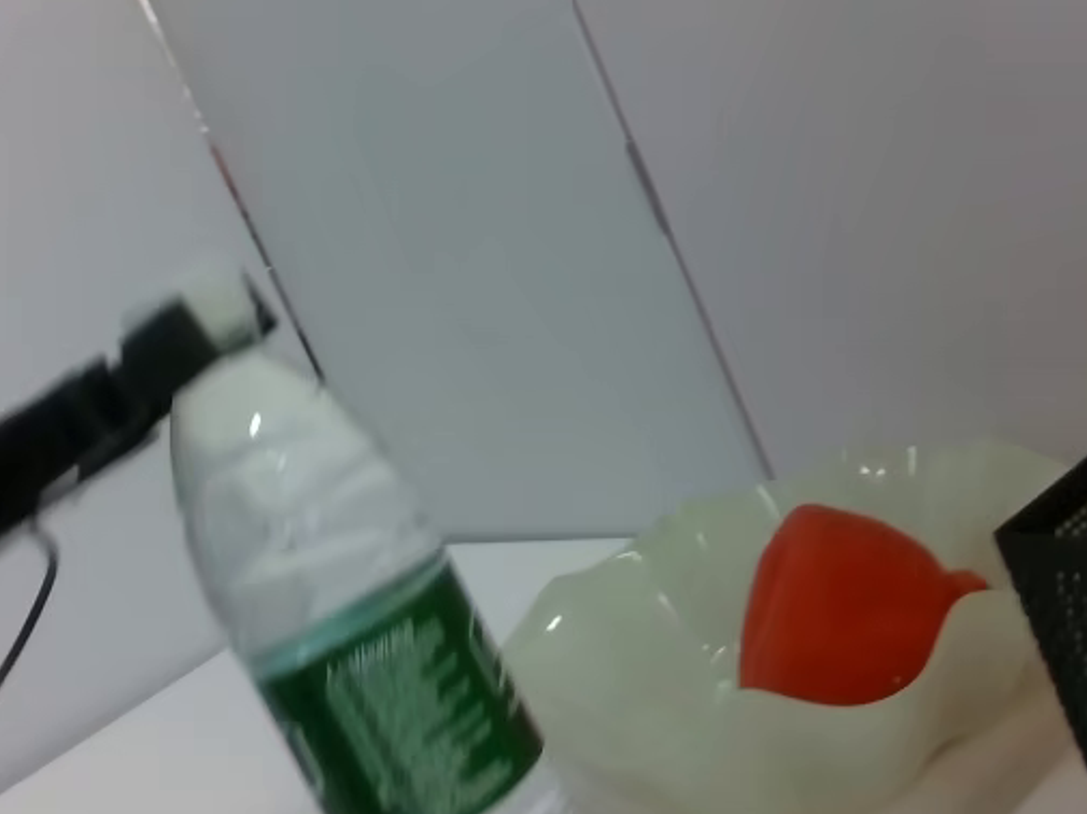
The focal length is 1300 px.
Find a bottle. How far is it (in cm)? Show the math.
Location: (341, 604)
Opposite edges: (259, 689), (461, 588)
Span in the image = sqrt((461 - 259)**2 + (689 - 588)**2) = 226 px
Real span ~ 5.6 cm
Distance from the camera = focal length * real span / span in the image = 1300 * 5.6 / 226 = 32.2 cm
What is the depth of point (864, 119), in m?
0.512
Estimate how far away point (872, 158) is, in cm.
51.6
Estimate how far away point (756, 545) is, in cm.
54.7
